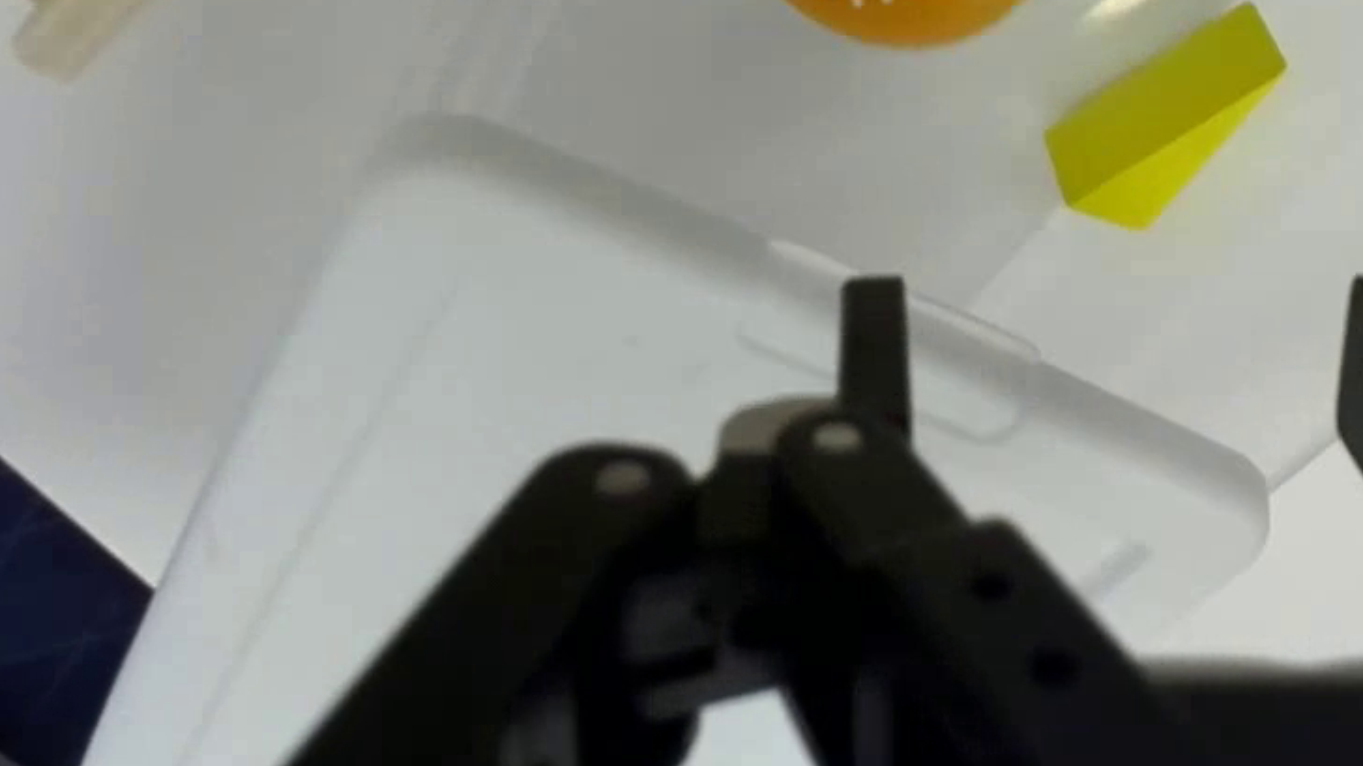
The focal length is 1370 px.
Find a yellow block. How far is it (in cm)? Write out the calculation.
Location: (1139, 137)
Edge pixels: (1067, 202), (1271, 39)
Apparent size = sqrt((1271 - 1067)^2 + (202 - 39)^2) = 261 px
Physical size ≈ 6.8 cm
Distance from the camera = focal length * physical size / apparent size = 1370 * 6.8 / 261 = 35.7 cm
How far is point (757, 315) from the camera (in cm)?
25.4
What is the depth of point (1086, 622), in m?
0.093
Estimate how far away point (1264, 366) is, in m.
0.440
